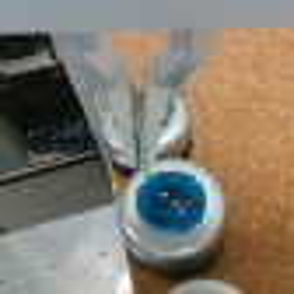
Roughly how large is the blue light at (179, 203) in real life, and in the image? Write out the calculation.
True size ≈ 3.8 cm
Edge pixels: (138, 203), (204, 203)
Size in the image = 204 − 138 = 66 px
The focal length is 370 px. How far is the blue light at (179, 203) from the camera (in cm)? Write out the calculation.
Distance from the camera = focal length × true size / size in the image = 370 × 3.8 / 66 = 21.3 cm
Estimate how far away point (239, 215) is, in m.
0.252
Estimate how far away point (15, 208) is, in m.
1.823
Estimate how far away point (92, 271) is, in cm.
68.5
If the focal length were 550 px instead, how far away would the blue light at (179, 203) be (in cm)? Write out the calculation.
Distance from the camera = focal length × true size / size in the image = 550 × 3.8 / 66 = 31.7 cm
